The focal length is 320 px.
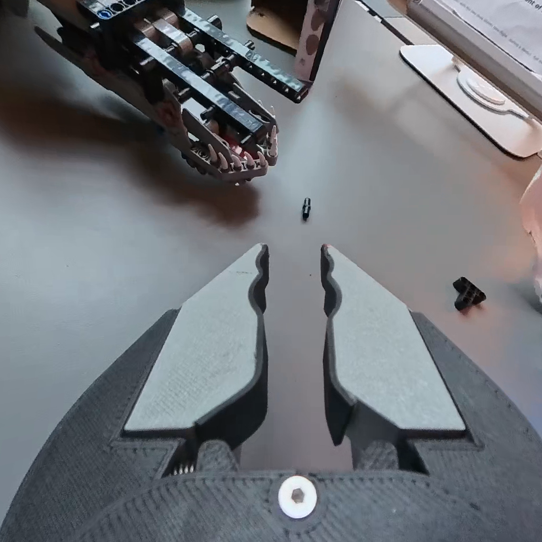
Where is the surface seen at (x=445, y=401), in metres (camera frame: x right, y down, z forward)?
(0.038, 0.029, 0.065)

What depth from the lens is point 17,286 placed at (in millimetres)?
160

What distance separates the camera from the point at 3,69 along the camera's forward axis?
0.23 m

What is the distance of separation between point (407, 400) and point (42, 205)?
20.4 cm

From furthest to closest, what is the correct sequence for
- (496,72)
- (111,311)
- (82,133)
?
(496,72), (82,133), (111,311)

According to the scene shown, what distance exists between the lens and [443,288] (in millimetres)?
226

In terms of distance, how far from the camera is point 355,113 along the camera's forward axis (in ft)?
1.05

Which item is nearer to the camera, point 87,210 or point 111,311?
point 111,311

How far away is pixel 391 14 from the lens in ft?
1.65

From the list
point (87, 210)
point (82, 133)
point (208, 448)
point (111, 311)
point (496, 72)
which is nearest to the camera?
point (208, 448)

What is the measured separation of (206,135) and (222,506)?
7.28 inches

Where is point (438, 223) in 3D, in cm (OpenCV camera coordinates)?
(14.4, -4.0, 26.4)

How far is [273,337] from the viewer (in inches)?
6.93

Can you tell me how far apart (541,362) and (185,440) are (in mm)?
260

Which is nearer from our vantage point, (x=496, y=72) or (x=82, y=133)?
(x=82, y=133)

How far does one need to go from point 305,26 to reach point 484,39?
0.580ft

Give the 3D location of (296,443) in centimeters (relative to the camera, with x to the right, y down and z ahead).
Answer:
(1.3, 8.4, 15.0)

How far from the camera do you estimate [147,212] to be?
0.20 metres

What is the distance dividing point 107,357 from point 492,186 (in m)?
0.37

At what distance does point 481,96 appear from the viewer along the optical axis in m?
0.41

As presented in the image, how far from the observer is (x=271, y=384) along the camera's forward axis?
162 millimetres

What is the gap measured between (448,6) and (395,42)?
139 millimetres

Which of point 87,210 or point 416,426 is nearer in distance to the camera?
point 416,426
